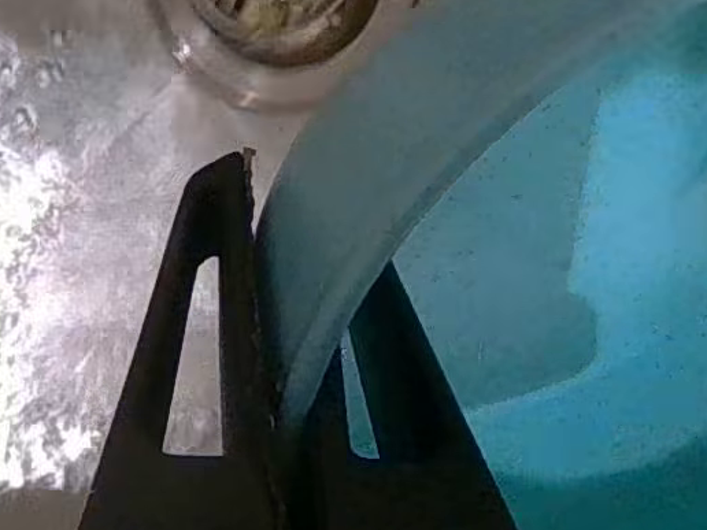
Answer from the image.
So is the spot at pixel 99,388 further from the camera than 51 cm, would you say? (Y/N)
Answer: N
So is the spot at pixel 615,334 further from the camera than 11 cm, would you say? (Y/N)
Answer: Y
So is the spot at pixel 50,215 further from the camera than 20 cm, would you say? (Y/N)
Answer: Y
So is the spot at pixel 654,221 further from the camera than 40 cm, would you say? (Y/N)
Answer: N
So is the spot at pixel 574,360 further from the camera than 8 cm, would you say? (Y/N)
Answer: Y
